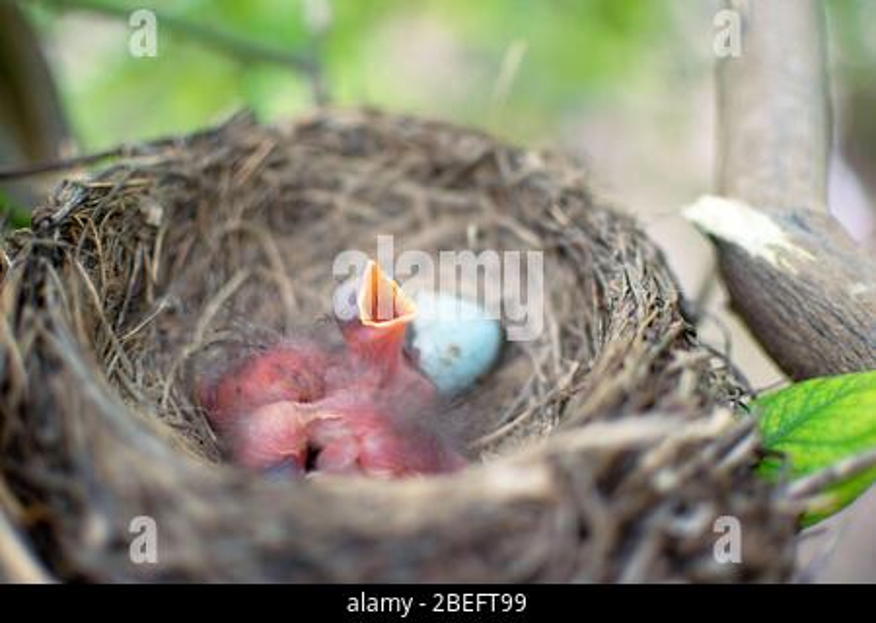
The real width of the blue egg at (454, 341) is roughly 2 cm.
